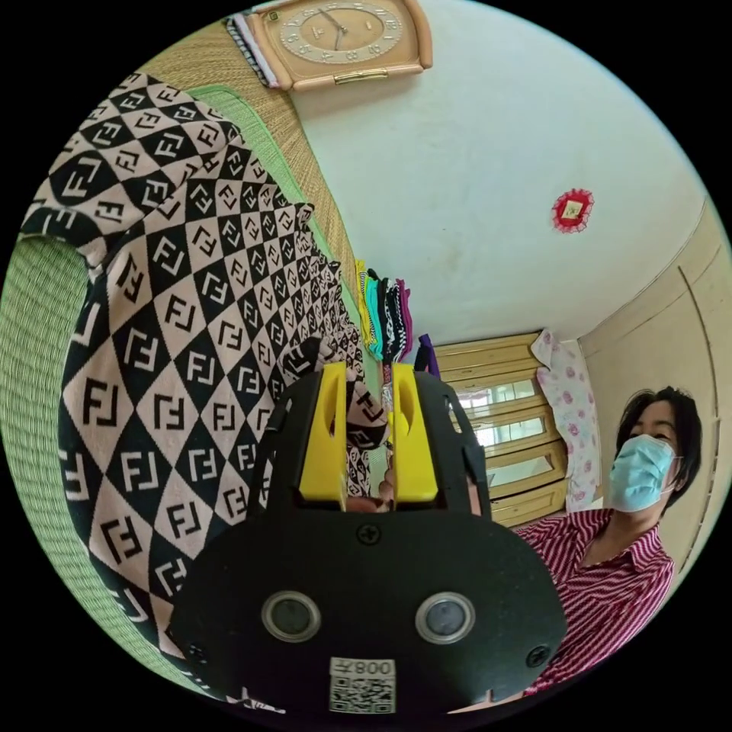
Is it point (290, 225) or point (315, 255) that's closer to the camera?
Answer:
point (290, 225)
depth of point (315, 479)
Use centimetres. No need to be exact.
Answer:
7 centimeters
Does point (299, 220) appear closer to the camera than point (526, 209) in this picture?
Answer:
yep
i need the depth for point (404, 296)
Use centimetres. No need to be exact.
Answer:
86 centimeters
